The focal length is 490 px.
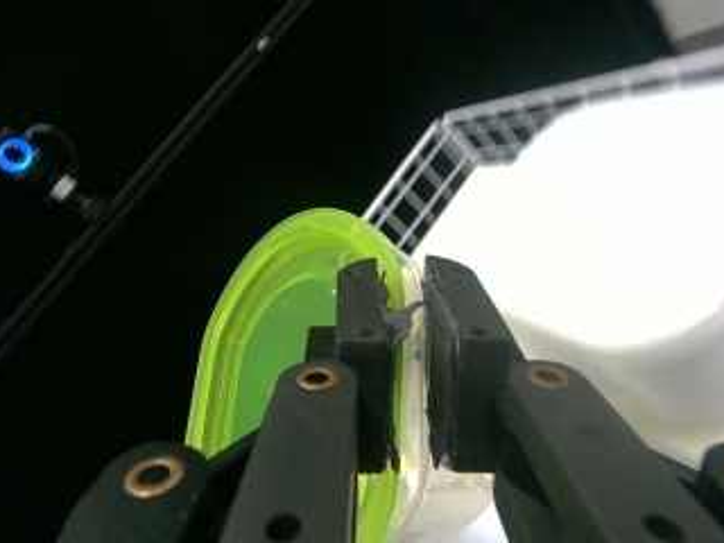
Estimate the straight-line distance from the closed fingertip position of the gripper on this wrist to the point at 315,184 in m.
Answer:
1.14

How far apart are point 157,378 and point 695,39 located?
194.1 cm

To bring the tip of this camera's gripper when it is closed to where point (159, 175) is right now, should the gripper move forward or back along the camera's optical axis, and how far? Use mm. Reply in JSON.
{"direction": "forward", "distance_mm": 950}

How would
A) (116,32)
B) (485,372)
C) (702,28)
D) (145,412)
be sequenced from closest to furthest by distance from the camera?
(485,372)
(116,32)
(145,412)
(702,28)

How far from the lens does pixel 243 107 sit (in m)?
1.11

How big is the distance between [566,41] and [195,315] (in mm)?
1296

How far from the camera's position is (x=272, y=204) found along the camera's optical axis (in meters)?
1.19

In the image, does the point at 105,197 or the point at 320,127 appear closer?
the point at 105,197

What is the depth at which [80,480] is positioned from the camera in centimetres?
110.9

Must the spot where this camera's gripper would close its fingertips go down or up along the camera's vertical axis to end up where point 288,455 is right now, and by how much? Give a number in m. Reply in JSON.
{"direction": "down", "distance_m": 0.017}

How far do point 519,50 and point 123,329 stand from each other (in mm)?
1268

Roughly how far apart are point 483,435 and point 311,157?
117.3 centimetres

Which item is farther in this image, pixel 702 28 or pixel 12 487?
pixel 702 28

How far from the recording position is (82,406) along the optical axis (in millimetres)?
1078

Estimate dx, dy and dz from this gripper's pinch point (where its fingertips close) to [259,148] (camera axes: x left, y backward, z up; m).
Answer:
(0.249, -1.037, 0.295)

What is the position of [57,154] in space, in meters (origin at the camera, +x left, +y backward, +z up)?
(0.622, -0.996, 0.238)

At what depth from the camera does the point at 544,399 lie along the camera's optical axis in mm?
70

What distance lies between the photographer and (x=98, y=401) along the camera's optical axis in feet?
3.58

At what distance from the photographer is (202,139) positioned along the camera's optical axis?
1.09 metres

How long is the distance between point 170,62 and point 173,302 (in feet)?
1.73

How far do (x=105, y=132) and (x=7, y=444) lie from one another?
692 mm

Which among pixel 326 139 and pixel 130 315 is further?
pixel 326 139

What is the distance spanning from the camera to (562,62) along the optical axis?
1.46 metres

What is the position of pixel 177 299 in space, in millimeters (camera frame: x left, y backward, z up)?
(424, -1127, -65)

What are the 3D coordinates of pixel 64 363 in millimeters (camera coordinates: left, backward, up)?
(637, -1043, -197)

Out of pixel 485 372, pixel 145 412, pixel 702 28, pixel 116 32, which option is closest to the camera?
pixel 485 372

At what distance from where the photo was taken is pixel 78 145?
3.305 feet
